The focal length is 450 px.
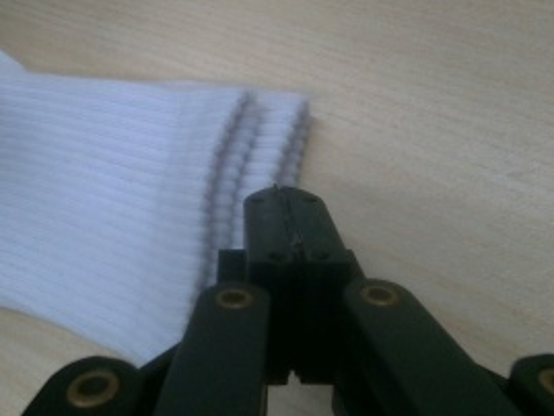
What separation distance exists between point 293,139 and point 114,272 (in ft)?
0.19

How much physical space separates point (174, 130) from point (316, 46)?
0.05 meters

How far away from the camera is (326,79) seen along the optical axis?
12.6cm

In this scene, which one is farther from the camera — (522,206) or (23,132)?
(23,132)

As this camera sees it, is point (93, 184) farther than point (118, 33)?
No

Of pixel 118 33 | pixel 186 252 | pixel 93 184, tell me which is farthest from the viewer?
pixel 118 33

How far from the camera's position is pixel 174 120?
0.381ft

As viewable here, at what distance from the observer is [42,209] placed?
12.7cm

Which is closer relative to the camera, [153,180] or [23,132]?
[153,180]

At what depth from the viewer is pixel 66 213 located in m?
0.12

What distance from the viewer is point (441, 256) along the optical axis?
0.11 m

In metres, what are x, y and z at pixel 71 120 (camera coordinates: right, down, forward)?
(-0.062, -0.026, 0.129)

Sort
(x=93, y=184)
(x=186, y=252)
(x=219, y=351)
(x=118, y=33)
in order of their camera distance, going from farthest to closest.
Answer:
1. (x=118, y=33)
2. (x=93, y=184)
3. (x=186, y=252)
4. (x=219, y=351)

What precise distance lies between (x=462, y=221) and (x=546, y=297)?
0.02 meters

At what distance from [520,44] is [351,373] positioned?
0.311 feet

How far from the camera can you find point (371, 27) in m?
0.12

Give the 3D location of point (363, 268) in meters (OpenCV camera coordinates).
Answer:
(0.022, 0.015, 0.117)

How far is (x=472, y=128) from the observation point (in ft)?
0.38

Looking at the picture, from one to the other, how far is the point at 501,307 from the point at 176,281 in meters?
0.08

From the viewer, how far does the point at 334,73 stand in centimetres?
12.5

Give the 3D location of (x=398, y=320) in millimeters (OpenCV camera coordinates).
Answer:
(17, 16, 65)

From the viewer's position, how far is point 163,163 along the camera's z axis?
0.11 meters
